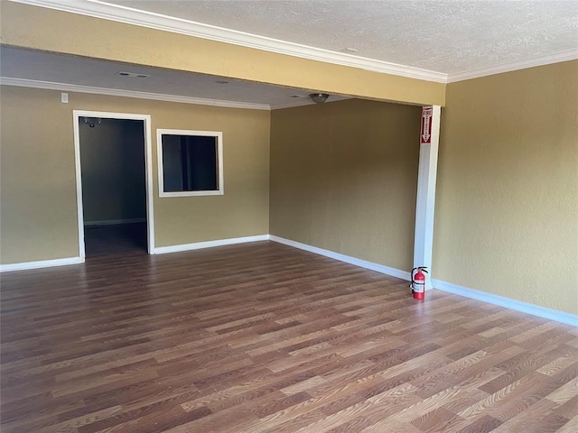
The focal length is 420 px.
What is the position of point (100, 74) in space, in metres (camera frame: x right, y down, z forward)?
(-2.15, -1.62, 4.78)

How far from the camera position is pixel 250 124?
7.45 metres

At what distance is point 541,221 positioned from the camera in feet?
13.2

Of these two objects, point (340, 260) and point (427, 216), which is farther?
point (340, 260)

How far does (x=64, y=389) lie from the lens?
9.00 feet

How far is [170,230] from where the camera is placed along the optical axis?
6.78m

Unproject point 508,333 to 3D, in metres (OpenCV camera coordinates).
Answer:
(1.95, 1.04, 3.74)

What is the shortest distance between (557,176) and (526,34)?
55.8 inches

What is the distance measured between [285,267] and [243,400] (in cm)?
332

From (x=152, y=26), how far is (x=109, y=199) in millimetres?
7008

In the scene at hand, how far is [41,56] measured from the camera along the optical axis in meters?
4.05

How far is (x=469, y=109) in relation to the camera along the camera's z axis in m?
4.59

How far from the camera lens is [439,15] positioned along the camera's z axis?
2.75m

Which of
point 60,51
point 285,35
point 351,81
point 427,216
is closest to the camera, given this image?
point 60,51

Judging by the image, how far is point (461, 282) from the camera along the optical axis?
4.81m

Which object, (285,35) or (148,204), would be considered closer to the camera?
(285,35)

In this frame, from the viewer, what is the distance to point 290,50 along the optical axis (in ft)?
11.3

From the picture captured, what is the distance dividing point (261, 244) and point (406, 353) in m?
4.44

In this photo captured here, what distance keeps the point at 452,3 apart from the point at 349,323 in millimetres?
2716

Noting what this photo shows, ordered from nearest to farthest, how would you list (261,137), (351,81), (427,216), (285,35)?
(285,35)
(351,81)
(427,216)
(261,137)

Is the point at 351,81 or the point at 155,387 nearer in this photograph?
the point at 155,387

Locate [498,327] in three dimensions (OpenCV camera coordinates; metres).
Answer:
(1.93, 1.03, 3.86)

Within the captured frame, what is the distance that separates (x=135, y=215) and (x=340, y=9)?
311 inches
